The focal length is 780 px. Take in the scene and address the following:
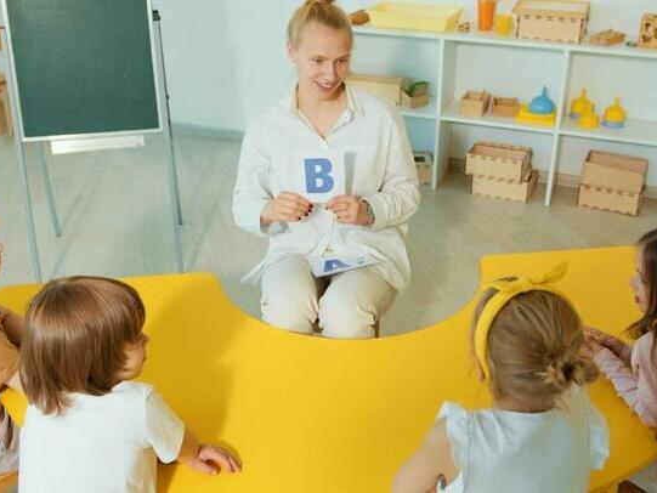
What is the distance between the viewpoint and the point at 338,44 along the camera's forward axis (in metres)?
2.12

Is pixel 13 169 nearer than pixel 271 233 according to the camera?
No

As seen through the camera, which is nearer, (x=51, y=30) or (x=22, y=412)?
(x=22, y=412)

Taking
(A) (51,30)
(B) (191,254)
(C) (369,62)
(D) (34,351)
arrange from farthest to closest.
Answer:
1. (C) (369,62)
2. (B) (191,254)
3. (A) (51,30)
4. (D) (34,351)

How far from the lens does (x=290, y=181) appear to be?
89.5 inches

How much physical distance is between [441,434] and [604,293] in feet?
2.73

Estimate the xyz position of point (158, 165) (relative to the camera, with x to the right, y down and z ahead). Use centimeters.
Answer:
(-99, -47, 455)

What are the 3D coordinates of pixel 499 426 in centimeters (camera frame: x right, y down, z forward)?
(28, 29, 127)

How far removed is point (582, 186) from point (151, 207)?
2215 millimetres

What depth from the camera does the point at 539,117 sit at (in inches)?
156

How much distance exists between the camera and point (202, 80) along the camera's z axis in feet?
15.9

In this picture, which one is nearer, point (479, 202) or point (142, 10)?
point (142, 10)

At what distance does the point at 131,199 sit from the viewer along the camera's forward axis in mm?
4140

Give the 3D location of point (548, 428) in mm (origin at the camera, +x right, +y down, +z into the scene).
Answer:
(360, 297, 1284)

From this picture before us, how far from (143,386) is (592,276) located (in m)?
1.17

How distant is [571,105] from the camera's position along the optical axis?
13.4 feet

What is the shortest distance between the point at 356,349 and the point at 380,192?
0.67 meters

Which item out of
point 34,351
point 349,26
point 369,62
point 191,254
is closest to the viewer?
point 34,351

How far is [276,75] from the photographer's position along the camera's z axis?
184 inches

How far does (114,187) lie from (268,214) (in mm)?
2346

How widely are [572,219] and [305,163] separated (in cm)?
225

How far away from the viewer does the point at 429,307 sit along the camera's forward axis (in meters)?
3.16

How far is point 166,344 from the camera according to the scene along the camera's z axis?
5.84 feet
